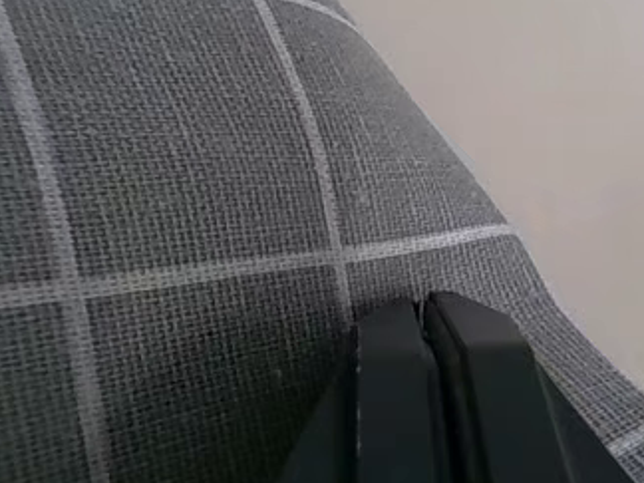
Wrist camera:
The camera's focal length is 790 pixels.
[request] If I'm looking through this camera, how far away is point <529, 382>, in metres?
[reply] ~0.070 m
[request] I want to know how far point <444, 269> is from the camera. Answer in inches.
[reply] ~4.2 in
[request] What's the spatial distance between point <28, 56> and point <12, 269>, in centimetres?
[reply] ~2.7 cm
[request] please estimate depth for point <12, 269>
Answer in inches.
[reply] ~3.2 in
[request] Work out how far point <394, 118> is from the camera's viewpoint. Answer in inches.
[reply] ~4.6 in
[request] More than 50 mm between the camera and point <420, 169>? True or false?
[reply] True
